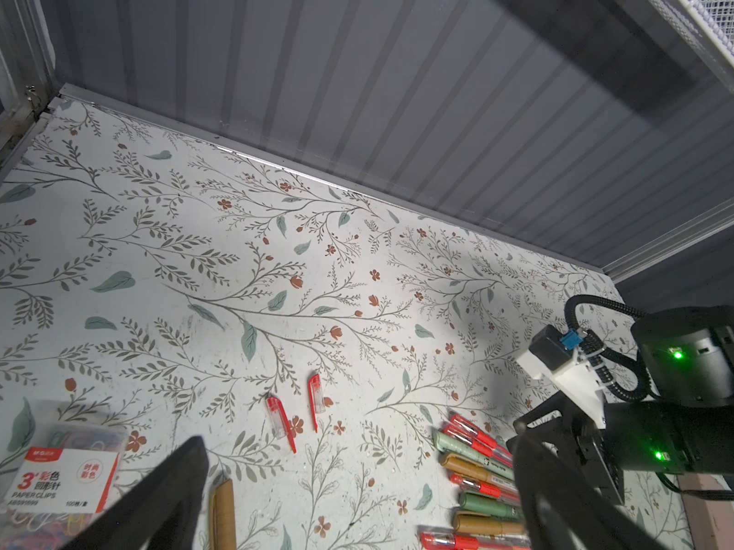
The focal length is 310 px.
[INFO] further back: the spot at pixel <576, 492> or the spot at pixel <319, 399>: spot at pixel <319, 399>
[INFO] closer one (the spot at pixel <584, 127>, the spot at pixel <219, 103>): spot at pixel <219, 103>
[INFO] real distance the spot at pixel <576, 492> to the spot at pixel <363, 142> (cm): 48.6
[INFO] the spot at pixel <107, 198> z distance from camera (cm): 31.1
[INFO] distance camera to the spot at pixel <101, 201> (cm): 30.7
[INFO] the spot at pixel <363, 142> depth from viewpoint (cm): 48.8
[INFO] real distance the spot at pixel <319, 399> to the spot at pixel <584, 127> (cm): 55.5
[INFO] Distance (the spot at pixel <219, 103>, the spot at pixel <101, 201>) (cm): 19.9
